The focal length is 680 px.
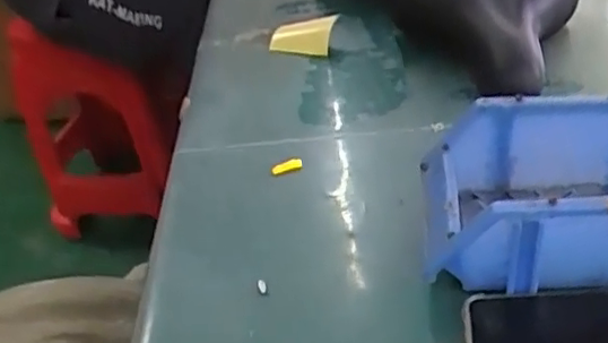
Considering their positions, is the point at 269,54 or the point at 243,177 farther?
the point at 269,54

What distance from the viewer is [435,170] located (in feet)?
1.589

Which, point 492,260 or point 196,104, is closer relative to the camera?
point 492,260

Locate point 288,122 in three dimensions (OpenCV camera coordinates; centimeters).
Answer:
(-1.2, -4.2, 60.8)

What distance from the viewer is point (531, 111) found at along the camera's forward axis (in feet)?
1.509

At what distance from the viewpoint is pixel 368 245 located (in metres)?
0.474

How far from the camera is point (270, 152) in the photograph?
1.898ft

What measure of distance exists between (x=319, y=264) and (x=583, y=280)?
6.88 inches

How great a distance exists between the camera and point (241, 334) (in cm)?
41.7

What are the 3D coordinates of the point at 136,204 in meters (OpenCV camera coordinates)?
(-0.388, 0.080, 1.654)

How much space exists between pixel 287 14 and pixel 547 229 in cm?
56.2

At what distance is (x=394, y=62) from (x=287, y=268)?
312 millimetres

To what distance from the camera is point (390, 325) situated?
0.415 meters

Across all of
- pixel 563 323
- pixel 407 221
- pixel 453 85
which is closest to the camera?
pixel 563 323

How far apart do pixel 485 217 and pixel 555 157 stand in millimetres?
126

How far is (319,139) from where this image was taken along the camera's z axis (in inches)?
23.21

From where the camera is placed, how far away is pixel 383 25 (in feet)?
2.643

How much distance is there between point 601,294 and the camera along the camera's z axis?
0.405 metres

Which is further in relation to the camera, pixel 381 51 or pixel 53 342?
pixel 53 342

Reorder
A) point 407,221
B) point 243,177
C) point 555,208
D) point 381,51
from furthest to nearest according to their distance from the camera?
point 381,51, point 243,177, point 407,221, point 555,208

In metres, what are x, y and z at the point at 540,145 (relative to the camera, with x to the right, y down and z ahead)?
(0.168, -0.019, 0.469)

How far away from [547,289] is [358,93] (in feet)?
1.031

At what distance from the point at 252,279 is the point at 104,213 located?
134.4 centimetres
